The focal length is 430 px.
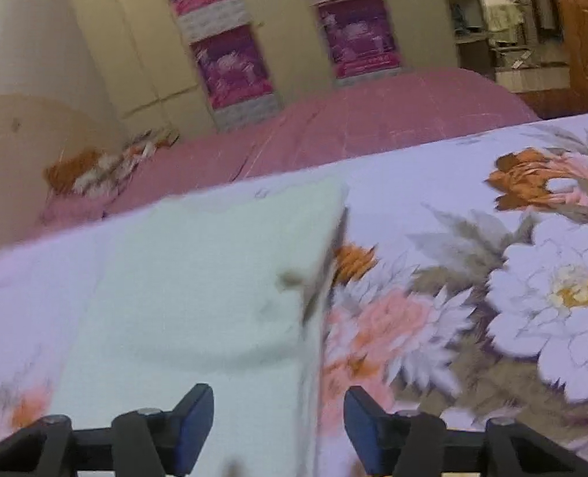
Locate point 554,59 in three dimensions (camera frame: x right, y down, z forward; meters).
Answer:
(2.758, -2.016, 3.751)

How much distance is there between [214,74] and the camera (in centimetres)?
235.7

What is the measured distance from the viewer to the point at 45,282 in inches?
17.37

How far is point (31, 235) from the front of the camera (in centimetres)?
145.2

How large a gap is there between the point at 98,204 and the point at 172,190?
0.35 metres

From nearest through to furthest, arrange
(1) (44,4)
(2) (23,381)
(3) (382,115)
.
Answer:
(2) (23,381), (3) (382,115), (1) (44,4)

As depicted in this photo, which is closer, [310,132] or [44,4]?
[310,132]

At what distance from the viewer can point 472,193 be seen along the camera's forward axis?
0.33 metres

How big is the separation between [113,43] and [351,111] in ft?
5.25

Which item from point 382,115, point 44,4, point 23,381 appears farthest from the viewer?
point 44,4

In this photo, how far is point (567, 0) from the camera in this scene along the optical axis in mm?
2324

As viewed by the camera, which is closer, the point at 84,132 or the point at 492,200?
the point at 492,200

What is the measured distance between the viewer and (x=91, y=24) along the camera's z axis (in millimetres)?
2163

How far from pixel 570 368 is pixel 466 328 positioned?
6.3 centimetres

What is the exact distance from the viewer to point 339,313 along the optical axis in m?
0.26

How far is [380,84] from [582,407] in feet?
6.08

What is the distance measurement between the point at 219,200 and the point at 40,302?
0.739ft

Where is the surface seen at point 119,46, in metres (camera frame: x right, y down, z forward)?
(-1.011, -1.170, 2.246)

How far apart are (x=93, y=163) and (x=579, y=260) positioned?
201.7cm

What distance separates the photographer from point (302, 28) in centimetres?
221.0

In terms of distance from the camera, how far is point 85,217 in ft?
5.00

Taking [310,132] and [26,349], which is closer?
[26,349]

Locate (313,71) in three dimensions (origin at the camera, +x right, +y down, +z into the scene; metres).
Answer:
(0.114, -0.956, 2.338)
